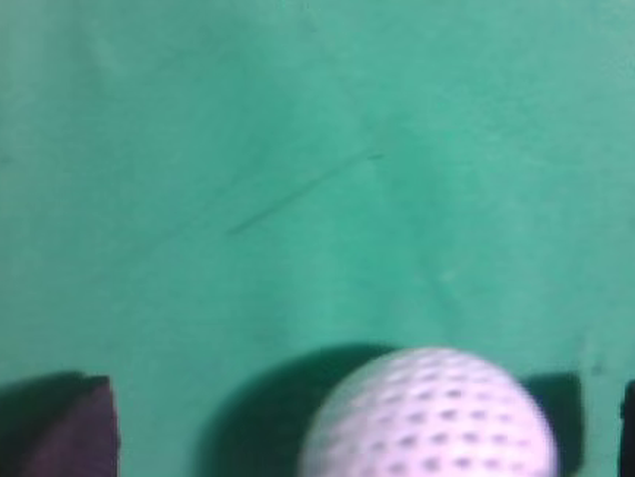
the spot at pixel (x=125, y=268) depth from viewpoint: 0.133 m
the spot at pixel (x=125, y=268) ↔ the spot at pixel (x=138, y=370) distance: 0.020 m
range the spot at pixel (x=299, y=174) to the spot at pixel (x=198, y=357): 0.039 m
